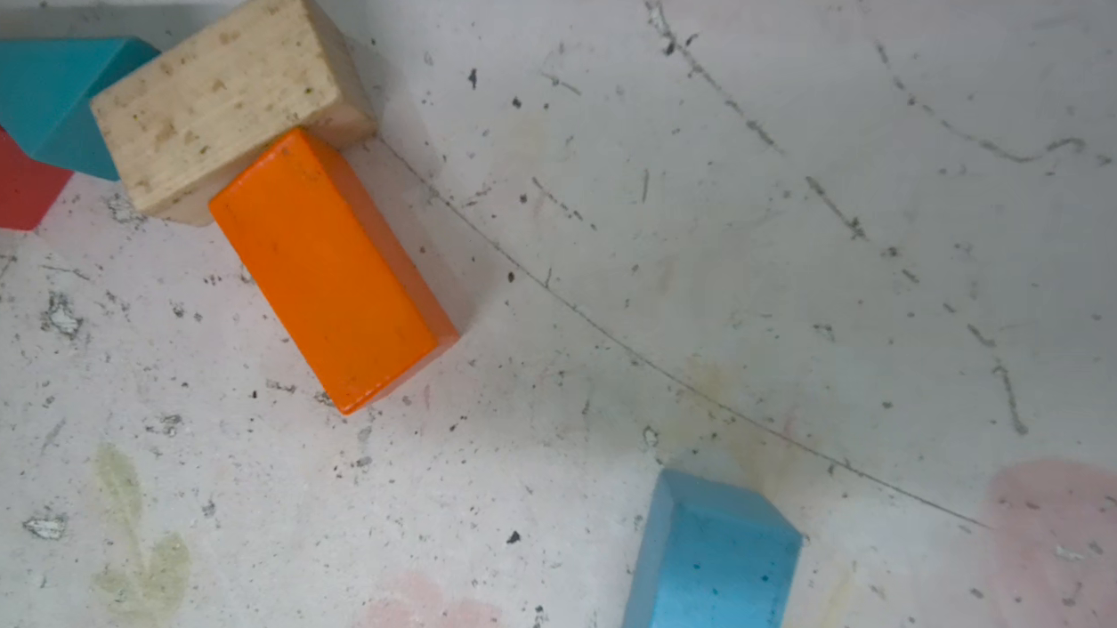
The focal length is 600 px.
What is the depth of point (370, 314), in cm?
14.2
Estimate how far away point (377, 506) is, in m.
0.177
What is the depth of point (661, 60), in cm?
15.8
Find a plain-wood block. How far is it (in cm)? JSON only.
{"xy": [259, 76], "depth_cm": 14.2}
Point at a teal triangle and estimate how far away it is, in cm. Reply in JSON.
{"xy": [34, 81], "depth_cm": 14.9}
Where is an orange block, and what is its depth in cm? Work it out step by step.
Position in the image: (360, 314)
Edges: (259, 158), (403, 380)
Span in the image = √((403 − 259)² + (380 − 158)²) = 265 px
Physical span ≈ 6.0 cm
Depth = focal length × physical span / span in the image = 600 × 6.0 / 265 = 13.6 cm
